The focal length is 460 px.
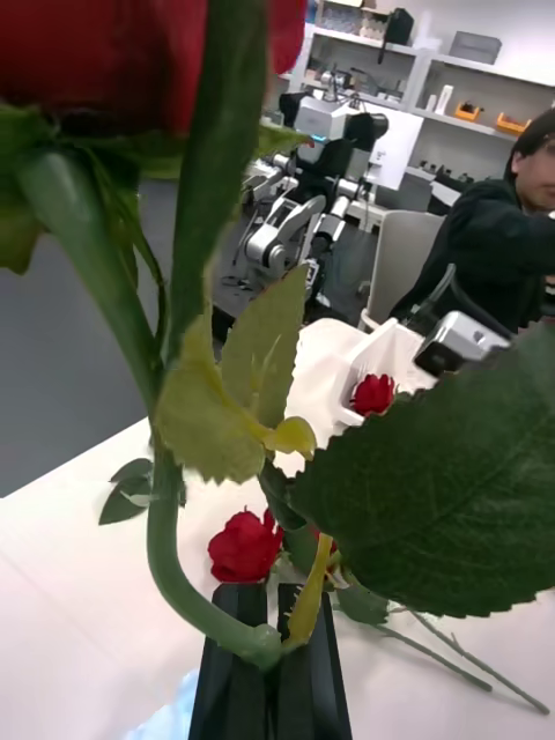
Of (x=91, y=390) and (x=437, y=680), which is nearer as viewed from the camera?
(x=437, y=680)

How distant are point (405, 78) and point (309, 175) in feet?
8.86

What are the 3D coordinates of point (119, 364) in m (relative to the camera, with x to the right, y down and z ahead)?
(-0.713, -0.026, 2.081)

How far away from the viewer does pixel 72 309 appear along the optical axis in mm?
2412

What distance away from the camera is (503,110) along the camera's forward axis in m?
3.79

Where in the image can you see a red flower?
(116, 57)

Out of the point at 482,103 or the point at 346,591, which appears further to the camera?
the point at 482,103

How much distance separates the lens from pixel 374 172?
102.99 inches

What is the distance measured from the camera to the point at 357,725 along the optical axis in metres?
0.39

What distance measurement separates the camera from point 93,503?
20.34 inches

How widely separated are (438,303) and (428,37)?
470.7 cm

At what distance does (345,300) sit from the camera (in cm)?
290.5

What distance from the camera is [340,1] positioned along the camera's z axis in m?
3.96

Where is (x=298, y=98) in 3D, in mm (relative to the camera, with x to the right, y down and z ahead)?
(98, -1118, 1849)

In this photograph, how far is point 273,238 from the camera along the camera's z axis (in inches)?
82.93

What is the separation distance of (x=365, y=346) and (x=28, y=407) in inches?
57.20

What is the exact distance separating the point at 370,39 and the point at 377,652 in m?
4.83
